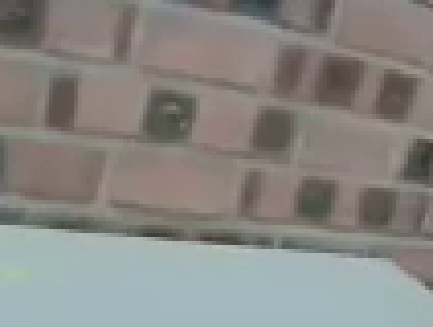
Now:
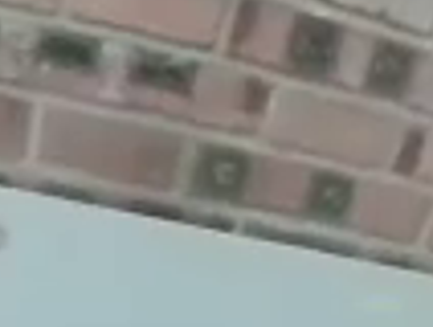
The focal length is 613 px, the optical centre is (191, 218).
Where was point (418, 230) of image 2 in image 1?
[94, 188]
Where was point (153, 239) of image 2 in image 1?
out of view
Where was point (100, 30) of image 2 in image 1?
out of view
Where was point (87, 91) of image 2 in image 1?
out of view
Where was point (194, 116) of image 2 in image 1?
out of view
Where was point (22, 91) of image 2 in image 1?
out of view
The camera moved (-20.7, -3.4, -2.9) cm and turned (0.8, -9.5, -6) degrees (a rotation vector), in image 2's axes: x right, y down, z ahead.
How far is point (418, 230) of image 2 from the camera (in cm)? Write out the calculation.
Same point in image 1: (94, 188)
Lens distortion: too large to triangulate
Estimated depth ~ 55.6 cm
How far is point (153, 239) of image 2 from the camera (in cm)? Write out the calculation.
Same point in image 1: out of view, so can't triangulate
Estimated depth ~ 46.3 cm
